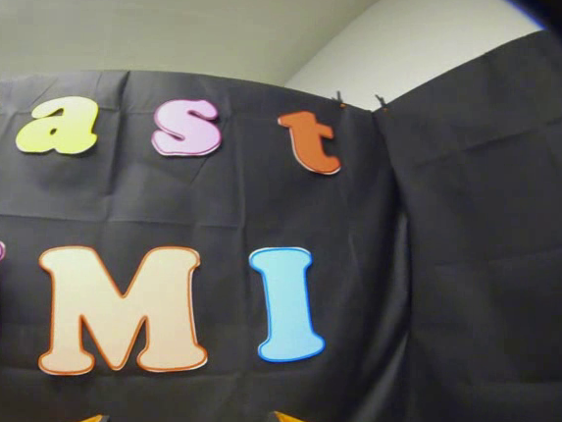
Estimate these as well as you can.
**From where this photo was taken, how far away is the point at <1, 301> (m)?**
0.400 m

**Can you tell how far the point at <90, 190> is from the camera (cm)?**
59.7 cm

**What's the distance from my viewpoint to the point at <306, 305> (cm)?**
71.4 cm

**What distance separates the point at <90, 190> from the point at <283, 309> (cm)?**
53.5 cm

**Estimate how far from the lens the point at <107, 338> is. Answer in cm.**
48.4 cm

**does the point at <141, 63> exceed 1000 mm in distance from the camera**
yes

